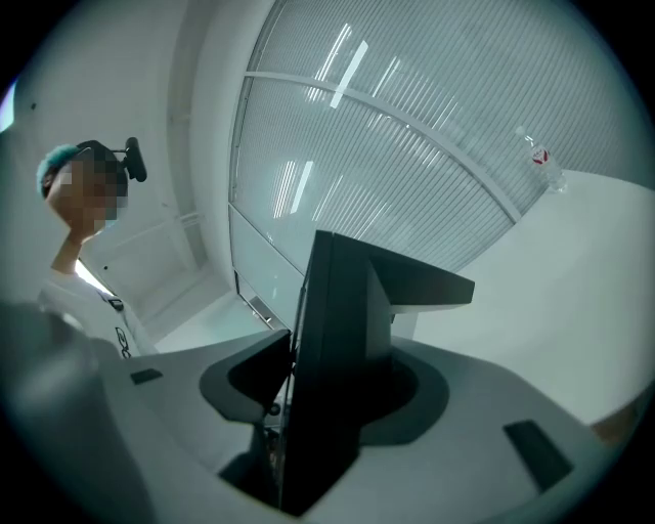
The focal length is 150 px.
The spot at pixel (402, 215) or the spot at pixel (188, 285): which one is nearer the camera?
It's the spot at pixel (402, 215).
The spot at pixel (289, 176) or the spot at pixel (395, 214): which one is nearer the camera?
It's the spot at pixel (395, 214).
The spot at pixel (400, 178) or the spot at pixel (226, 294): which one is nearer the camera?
It's the spot at pixel (400, 178).
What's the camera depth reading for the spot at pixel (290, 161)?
Looks like 30.5 inches.
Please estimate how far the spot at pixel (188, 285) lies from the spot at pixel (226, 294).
Just about 31.3 inches.
